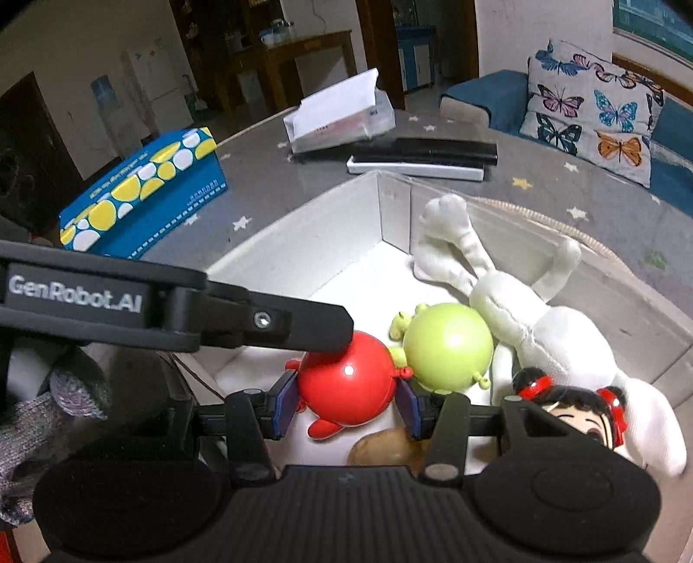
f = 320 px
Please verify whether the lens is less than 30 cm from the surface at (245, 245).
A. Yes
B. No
A
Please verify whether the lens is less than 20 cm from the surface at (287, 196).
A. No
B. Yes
A
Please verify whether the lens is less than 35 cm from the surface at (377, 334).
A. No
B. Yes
B
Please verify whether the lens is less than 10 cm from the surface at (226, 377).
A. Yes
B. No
B
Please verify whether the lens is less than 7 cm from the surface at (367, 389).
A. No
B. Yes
A
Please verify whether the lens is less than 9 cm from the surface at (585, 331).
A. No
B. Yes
A
